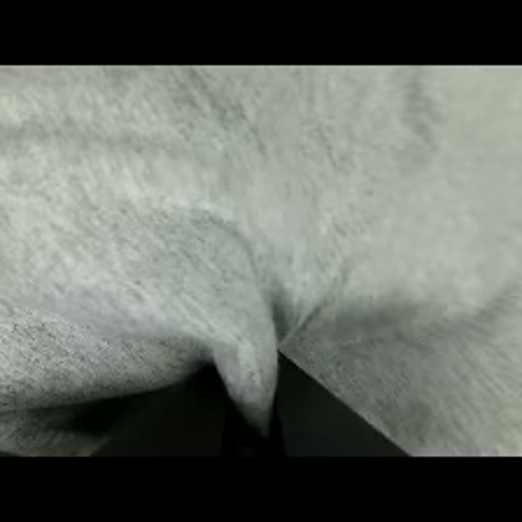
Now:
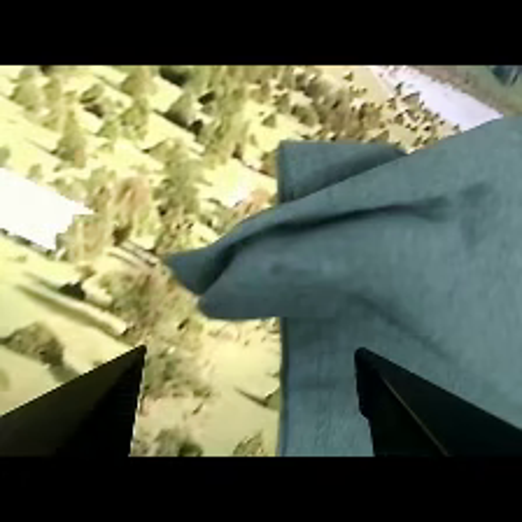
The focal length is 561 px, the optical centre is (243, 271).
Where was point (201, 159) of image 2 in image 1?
out of view
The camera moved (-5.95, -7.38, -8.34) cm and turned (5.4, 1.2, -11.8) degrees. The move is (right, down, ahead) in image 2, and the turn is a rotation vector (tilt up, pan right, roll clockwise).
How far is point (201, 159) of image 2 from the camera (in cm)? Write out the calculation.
Match in image 1: out of view, so can't triangulate
Estimated depth ≈ 25.3 cm
